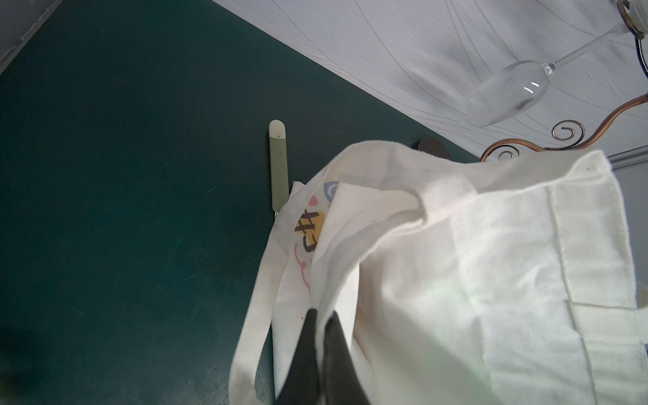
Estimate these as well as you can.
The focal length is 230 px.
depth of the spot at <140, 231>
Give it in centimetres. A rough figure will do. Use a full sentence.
The spot at <140, 231> lies at roughly 27 centimetres from the camera.
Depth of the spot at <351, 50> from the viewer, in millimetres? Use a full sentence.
Relative to the camera, the spot at <351, 50> sits at a depth of 446 millimetres.
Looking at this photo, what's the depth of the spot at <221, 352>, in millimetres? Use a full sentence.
The spot at <221, 352> is at a depth of 277 millimetres.
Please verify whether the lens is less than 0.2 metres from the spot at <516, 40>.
No
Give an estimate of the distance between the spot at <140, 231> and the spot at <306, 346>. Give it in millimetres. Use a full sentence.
A straight line from the spot at <140, 231> to the spot at <306, 346> would be 293 millimetres long.
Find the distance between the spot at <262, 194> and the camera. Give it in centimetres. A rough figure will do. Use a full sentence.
The spot at <262, 194> is at a depth of 35 centimetres.
